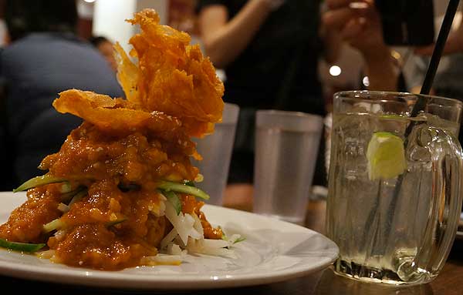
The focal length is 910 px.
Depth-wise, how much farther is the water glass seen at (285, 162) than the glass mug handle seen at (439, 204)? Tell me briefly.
The water glass seen at (285, 162) is 28.6 centimetres farther back.

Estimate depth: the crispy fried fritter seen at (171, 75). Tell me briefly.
Its depth is about 70.9 centimetres.

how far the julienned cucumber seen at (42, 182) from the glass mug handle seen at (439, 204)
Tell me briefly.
30.3 centimetres or so.

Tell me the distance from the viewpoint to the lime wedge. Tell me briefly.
Its depth is about 69.3 centimetres.

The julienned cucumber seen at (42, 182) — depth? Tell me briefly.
I'd estimate 69.0 centimetres.

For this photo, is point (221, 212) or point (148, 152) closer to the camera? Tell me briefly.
The nearer one is point (148, 152).

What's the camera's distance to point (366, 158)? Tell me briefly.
Around 71.5 centimetres.

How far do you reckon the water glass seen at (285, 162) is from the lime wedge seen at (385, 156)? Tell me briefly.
Roughly 29.4 centimetres.

